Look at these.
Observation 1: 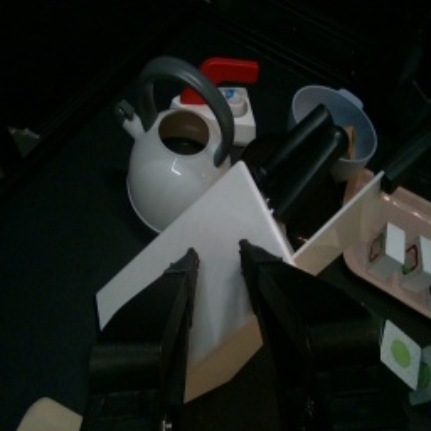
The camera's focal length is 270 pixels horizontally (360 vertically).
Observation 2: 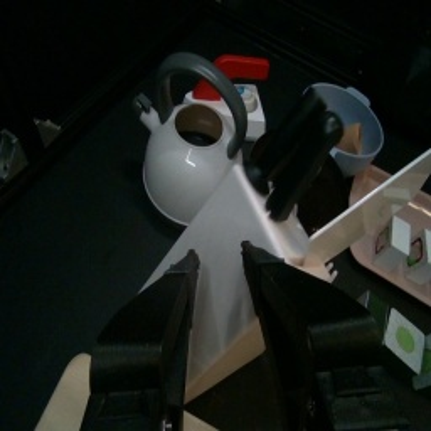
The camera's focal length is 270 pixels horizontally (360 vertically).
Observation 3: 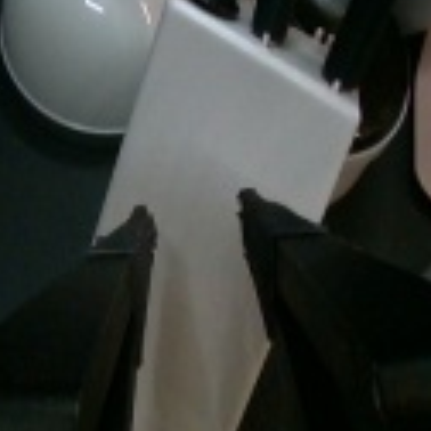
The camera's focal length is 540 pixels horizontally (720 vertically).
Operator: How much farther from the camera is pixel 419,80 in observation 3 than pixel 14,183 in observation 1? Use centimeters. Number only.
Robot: 7.4
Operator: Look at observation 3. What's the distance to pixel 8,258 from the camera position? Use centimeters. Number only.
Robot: 27.2
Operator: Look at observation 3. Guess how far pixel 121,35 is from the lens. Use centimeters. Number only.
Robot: 26.9
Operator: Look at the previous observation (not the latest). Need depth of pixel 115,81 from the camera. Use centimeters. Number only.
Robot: 38.4
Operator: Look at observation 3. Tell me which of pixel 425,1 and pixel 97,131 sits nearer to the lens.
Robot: pixel 97,131
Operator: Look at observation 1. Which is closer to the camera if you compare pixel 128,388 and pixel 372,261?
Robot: pixel 128,388
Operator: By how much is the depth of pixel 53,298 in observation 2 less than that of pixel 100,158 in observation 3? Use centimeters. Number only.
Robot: 5.3
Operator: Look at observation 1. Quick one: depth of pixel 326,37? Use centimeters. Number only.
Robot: 55.4
